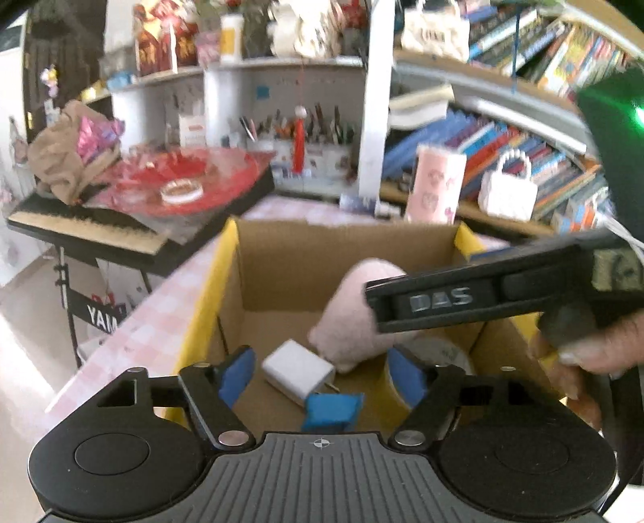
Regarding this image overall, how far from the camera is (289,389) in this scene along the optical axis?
23.6 cm

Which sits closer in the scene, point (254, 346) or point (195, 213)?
point (254, 346)

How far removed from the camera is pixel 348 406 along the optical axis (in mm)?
213

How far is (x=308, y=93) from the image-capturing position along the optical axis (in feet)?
2.421

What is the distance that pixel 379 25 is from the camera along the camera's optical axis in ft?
1.240

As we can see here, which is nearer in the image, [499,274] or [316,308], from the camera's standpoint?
[499,274]

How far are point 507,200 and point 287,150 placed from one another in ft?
1.739

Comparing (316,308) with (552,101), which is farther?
(552,101)

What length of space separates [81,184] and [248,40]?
0.570 metres

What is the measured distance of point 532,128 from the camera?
0.447 metres

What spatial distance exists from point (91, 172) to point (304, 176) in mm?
610

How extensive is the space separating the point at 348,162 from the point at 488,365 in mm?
605

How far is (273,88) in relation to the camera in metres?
0.760

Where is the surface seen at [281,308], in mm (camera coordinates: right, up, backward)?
(-47, -35, -337)

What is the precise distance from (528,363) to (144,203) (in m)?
0.573

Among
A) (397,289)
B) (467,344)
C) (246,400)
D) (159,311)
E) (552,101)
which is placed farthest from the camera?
(552,101)

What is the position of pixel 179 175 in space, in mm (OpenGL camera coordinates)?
(-298, 212, -545)

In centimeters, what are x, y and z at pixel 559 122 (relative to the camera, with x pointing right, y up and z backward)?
(57.8, 38.1, -48.9)

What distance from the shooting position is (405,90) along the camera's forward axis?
2.087 ft

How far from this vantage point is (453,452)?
52 millimetres

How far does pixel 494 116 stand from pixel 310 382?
59.6 centimetres

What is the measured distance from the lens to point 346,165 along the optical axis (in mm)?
711

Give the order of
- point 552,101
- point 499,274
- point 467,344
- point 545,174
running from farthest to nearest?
point 545,174 > point 552,101 > point 467,344 > point 499,274
